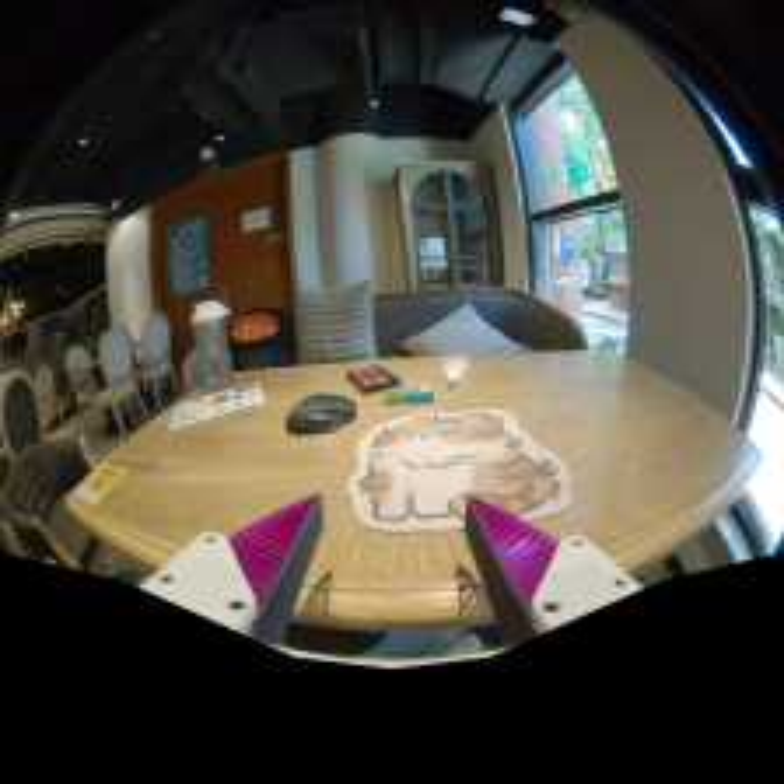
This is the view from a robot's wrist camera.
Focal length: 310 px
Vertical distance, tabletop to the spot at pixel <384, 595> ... 0.0 cm.
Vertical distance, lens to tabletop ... 21.5 cm.
